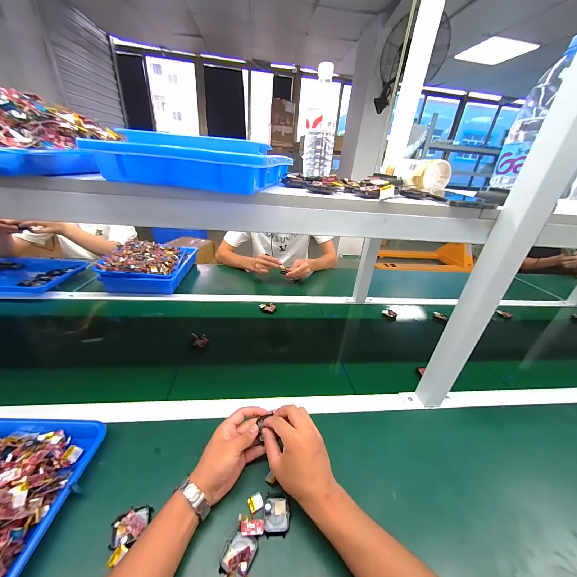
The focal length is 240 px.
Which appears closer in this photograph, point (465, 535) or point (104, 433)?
point (465, 535)

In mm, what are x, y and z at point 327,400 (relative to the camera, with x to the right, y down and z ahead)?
(102, 293, 638)

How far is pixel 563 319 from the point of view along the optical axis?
3.127ft

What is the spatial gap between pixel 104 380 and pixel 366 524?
6.135ft

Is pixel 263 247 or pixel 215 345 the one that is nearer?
pixel 263 247

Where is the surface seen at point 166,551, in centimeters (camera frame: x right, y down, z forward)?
(-14.1, 30.2, 27.9)

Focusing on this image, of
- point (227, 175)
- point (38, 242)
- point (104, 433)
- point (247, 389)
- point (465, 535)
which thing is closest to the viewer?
point (227, 175)

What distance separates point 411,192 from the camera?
0.399 metres

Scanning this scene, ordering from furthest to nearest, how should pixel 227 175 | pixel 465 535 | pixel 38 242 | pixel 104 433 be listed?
pixel 38 242 → pixel 104 433 → pixel 465 535 → pixel 227 175

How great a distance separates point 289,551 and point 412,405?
13.79 inches

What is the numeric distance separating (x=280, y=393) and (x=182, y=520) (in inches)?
12.38

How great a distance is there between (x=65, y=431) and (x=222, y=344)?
0.947m

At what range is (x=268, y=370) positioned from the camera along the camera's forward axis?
2.009ft

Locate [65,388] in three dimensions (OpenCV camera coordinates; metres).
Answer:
(-1.373, 0.615, 1.498)

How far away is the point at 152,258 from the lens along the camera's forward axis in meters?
0.907

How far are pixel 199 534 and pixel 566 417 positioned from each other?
694 millimetres

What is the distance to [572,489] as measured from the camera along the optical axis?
1.310 ft

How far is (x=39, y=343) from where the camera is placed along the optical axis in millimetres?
1415

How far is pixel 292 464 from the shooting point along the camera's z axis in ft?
1.082

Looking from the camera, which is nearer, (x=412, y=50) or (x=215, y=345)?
(x=412, y=50)

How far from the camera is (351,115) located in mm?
2372

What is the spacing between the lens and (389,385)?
69.4 centimetres

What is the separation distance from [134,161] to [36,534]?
468 mm
